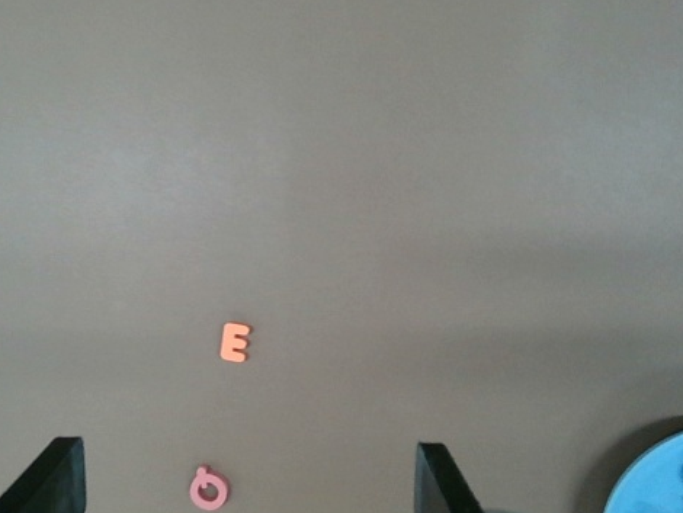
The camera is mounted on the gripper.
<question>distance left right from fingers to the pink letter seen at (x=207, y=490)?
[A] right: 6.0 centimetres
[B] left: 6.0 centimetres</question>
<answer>B</answer>
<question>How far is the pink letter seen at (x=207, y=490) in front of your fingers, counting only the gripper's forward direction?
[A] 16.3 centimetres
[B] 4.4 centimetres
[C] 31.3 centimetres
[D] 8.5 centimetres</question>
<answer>C</answer>
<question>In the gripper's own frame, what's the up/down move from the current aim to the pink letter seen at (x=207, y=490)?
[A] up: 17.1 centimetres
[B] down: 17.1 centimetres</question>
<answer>B</answer>
